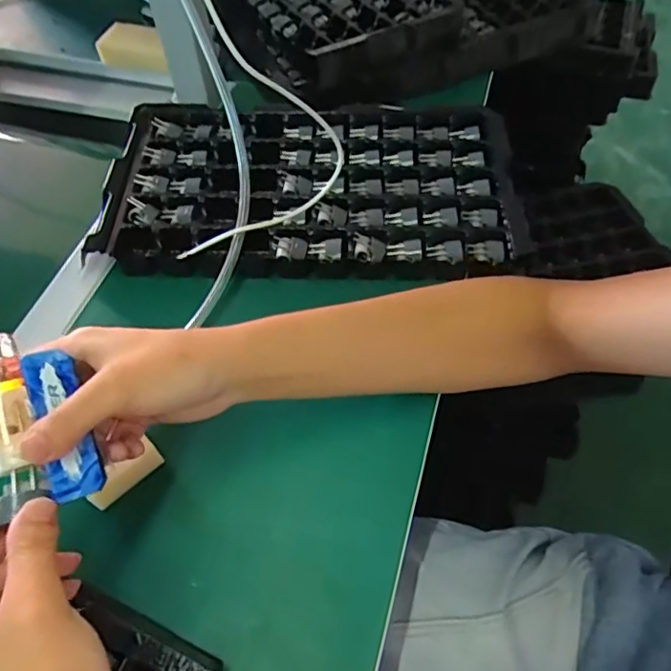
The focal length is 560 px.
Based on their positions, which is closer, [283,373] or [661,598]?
[283,373]

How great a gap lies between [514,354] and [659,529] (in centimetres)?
77.0

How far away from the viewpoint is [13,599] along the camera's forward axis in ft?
0.78

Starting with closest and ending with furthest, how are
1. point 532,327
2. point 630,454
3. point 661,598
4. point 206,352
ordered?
point 206,352
point 532,327
point 661,598
point 630,454

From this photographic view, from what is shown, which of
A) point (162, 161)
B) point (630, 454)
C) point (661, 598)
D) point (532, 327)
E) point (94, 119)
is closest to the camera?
point (532, 327)

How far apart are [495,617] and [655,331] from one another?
23.2 cm

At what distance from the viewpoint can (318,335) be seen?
0.34 m

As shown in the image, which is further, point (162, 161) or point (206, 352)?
point (162, 161)

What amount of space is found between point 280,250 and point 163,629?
0.28 meters

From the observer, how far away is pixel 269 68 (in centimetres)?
62.9

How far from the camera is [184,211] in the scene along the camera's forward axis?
491 millimetres

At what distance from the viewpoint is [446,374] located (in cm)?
37.7

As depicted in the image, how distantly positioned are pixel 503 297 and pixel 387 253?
11.3cm

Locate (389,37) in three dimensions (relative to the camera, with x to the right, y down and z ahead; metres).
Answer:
(0.055, -0.306, 0.576)

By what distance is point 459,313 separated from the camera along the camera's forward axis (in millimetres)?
375

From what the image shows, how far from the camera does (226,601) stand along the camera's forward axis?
13.38 inches

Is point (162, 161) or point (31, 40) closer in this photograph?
point (162, 161)

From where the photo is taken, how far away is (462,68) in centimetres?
62.8

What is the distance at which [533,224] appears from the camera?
0.70 m

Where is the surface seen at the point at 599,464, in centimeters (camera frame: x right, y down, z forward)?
(44.9, 21.8, 95.3)

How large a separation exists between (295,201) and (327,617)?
1.076 ft

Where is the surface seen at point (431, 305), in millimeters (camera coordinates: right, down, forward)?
(63, -20, 369)

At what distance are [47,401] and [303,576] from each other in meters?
0.18
